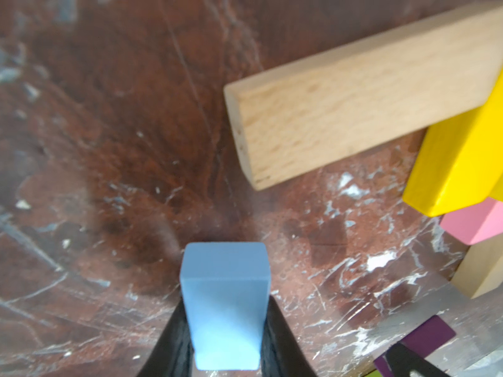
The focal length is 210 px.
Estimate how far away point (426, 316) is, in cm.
19.5
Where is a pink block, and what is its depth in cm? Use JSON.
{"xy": [474, 223], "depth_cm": 10.3}
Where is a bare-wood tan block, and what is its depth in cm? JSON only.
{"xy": [336, 102], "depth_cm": 5.1}
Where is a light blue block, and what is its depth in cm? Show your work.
Position in the image: (225, 270)
Edges: (185, 306), (267, 306)
Apparent span = 267 - 185 = 82 px
Physical span ≈ 2.8 cm
Depth = focal length × physical span / apparent span = 210 × 2.8 / 82 = 7.2 cm
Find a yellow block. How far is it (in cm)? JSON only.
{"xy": [470, 144], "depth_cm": 7.2}
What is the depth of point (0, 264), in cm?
6.5
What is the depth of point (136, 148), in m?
0.059
